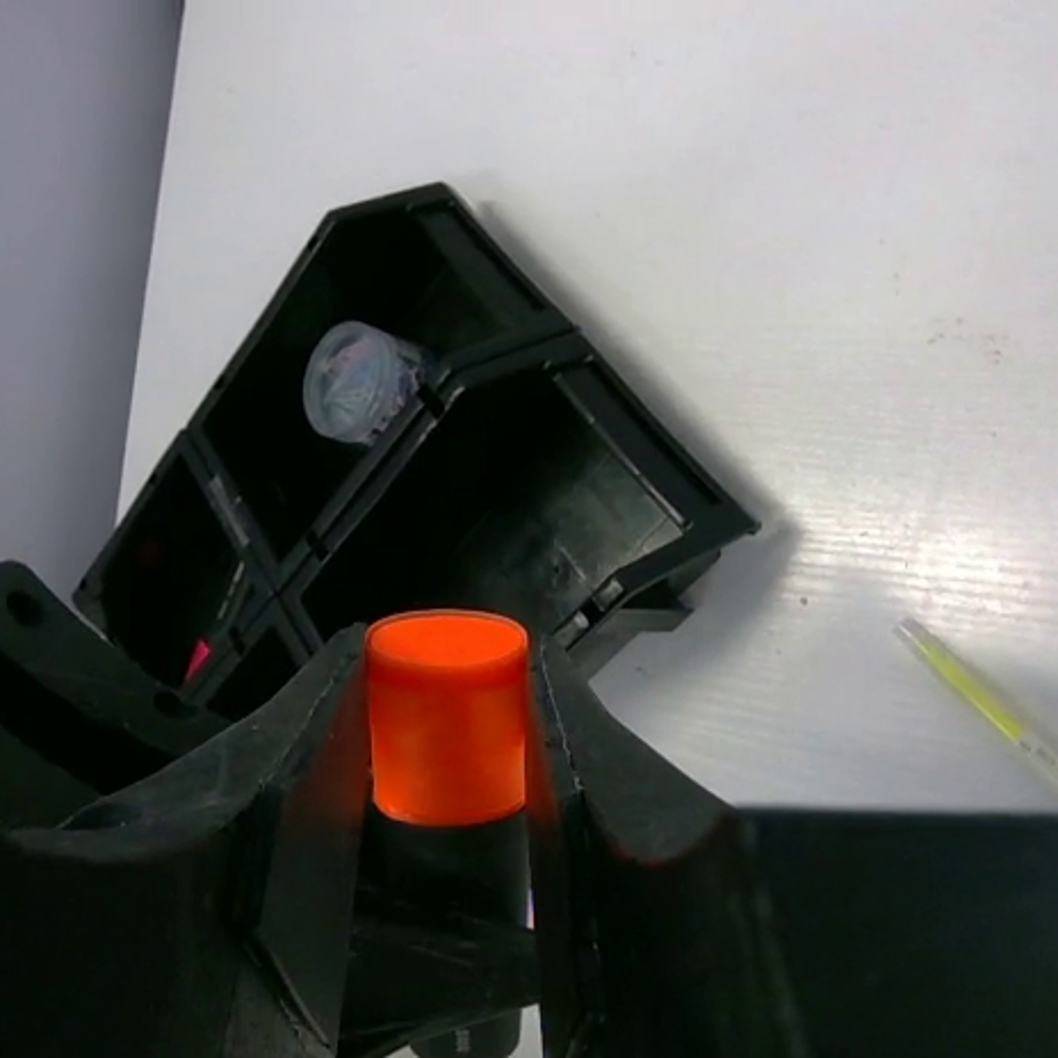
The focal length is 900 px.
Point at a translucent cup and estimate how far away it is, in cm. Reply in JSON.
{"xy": [354, 375], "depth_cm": 44.5}
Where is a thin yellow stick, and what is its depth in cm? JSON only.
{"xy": [999, 712], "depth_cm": 30.9}
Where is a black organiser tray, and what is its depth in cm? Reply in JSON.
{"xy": [418, 206], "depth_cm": 43.5}
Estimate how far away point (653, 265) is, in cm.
40.6
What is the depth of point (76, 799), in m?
0.143
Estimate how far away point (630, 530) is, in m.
0.400
